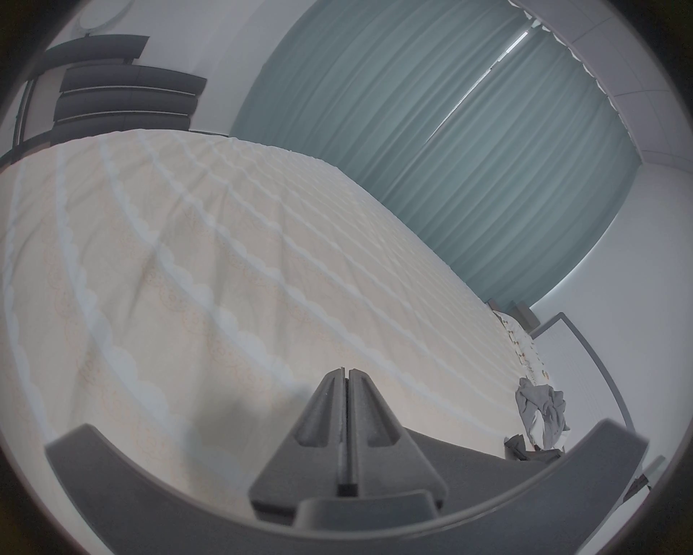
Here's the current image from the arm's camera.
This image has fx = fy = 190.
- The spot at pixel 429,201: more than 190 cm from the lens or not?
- No
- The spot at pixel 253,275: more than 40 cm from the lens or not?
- No
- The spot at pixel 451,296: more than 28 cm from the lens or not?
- Yes
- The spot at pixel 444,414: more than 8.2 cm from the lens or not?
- Yes
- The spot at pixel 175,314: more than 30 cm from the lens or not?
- No
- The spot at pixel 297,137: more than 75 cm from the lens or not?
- Yes
